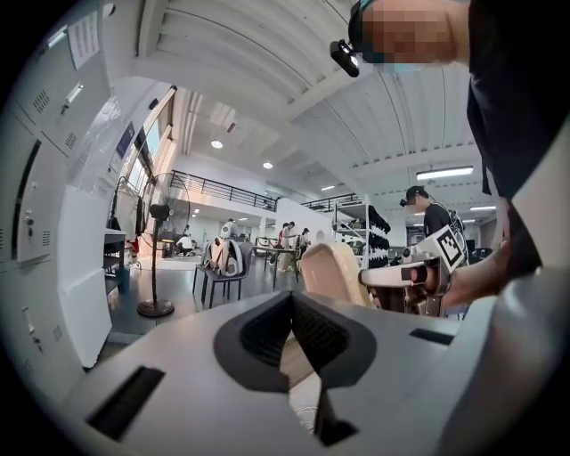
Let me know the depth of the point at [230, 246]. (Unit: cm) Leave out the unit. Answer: 145.4
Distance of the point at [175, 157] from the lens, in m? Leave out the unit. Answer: 4.197
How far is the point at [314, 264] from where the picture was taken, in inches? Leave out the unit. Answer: 10.4
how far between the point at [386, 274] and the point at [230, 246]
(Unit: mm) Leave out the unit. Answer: 1528
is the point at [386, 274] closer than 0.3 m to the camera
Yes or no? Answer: yes
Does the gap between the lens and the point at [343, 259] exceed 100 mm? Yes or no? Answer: yes
